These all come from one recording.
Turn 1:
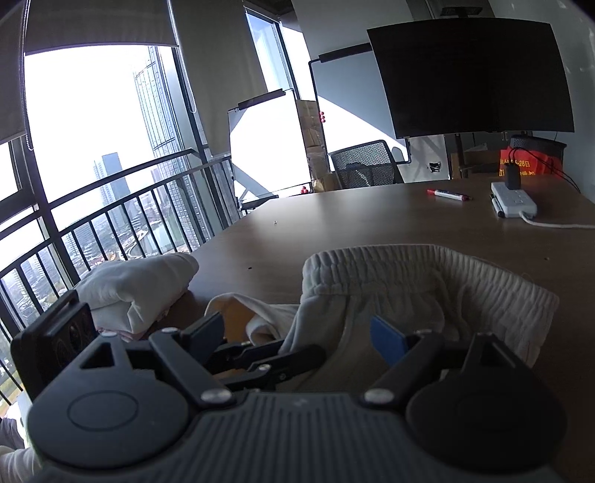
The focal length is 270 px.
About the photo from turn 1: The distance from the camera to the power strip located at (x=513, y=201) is 0.5 m.
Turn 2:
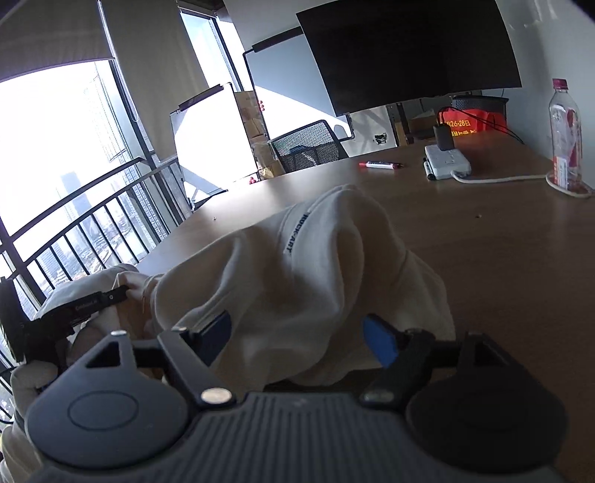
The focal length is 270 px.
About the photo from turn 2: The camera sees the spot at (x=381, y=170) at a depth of 0.6 m.
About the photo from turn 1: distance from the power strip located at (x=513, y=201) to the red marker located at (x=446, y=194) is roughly 0.2 m
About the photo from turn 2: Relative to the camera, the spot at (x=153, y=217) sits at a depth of 2.2 m.
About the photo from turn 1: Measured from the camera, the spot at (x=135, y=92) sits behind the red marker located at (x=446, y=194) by 1.0 m.
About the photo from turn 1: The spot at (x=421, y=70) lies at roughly 1.4 m from the camera.
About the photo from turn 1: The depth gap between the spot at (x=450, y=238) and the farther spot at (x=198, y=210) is 1.8 m.
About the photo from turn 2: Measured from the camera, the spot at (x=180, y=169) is 2.3 m away.
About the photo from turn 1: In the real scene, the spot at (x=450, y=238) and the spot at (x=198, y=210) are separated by 2.2 m, point to point.
